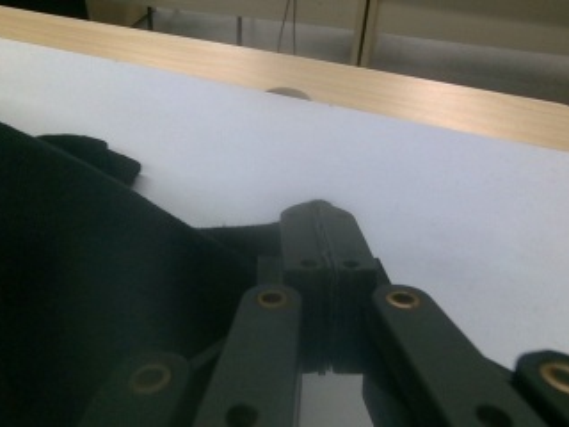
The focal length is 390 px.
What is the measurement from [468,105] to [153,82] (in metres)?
0.27

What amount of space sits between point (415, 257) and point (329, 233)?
0.13m

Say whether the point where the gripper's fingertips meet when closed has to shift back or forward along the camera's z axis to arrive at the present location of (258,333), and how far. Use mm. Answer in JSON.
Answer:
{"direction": "back", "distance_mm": 50}

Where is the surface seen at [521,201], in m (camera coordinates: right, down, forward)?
(0.144, -0.007, 0.236)

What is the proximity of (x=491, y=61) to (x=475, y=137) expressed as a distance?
5.645 feet

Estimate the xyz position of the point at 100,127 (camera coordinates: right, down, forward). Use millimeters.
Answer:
(-136, -64, 282)

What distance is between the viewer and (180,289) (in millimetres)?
161

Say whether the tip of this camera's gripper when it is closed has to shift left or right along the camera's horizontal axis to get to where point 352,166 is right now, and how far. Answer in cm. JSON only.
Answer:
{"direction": "right", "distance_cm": 3.8}

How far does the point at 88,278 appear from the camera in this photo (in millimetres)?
158

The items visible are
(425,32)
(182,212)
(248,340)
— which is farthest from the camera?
(425,32)

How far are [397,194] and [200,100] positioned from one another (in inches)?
6.74

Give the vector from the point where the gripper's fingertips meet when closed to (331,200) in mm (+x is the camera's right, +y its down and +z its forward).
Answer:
(21, -16, 123)

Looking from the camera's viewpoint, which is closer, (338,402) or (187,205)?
(338,402)

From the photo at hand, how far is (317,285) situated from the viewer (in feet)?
0.27

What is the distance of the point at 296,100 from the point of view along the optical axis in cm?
30.8

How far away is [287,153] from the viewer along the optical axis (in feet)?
0.87

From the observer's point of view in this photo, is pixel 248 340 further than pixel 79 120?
No

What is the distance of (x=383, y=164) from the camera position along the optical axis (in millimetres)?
258

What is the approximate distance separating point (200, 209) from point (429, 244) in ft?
0.44

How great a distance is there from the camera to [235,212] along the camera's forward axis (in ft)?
0.75

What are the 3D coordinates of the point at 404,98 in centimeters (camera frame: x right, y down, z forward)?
(10.6, -10.1, 34.1)

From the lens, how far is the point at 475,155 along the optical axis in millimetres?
264

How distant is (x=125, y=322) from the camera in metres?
0.15

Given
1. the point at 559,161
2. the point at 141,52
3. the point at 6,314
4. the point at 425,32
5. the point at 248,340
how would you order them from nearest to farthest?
the point at 248,340 → the point at 6,314 → the point at 559,161 → the point at 141,52 → the point at 425,32

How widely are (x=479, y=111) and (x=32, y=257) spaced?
338mm

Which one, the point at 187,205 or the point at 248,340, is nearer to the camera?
the point at 248,340

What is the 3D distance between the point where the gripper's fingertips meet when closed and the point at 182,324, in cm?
7.5
